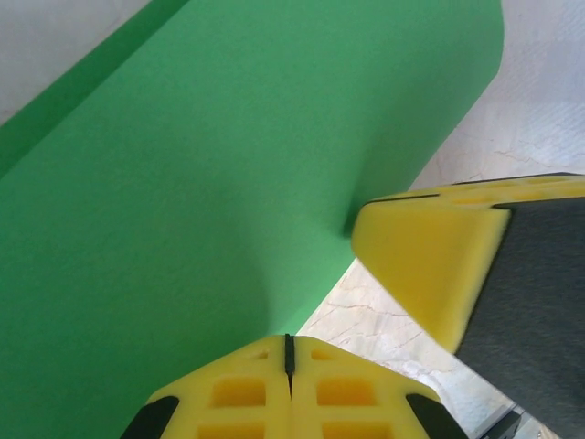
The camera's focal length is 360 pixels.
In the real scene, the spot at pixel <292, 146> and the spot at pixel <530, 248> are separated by 55 mm, point to point.
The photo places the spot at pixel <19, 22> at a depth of 63 mm.
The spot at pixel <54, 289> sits 62 mm from the camera.
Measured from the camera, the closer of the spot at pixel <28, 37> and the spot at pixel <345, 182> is the spot at pixel <28, 37>.
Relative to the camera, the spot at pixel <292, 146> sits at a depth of 82 mm.
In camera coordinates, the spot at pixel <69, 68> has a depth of 69 mm.
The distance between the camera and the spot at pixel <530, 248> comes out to 74 mm.
